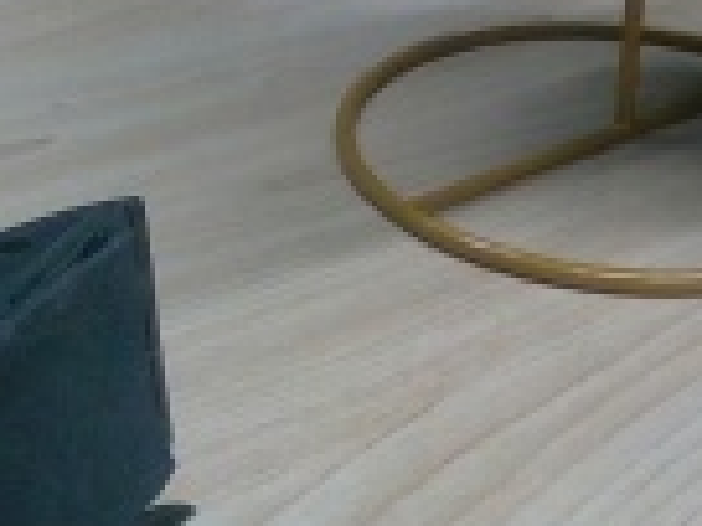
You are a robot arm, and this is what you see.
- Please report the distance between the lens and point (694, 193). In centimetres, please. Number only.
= 28.7
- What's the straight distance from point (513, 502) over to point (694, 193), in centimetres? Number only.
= 12.3
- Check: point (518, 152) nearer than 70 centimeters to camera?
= Yes.
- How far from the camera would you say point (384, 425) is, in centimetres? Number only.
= 21.8
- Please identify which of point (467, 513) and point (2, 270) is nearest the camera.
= point (2, 270)
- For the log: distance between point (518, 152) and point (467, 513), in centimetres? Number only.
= 13.6
